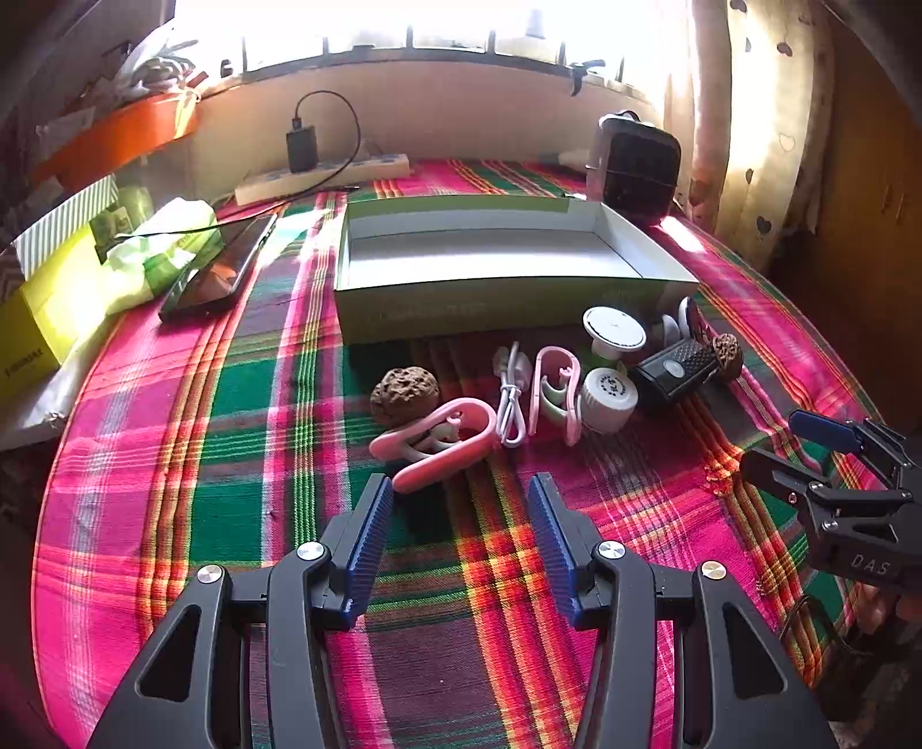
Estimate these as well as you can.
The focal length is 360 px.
Relative to the pink clip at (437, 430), the phone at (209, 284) in camera depth is farther.
Carrying the green-sided box at (433, 264) to the phone means a horizontal move to the left in the frame.
Judged by distance to the camera, the green-sided box at (433, 264) versus the walnut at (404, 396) is farther.
Measured against the phone, the pink clip falls to the right in the image.
Left/right direction to push the phone to the walnut: right.
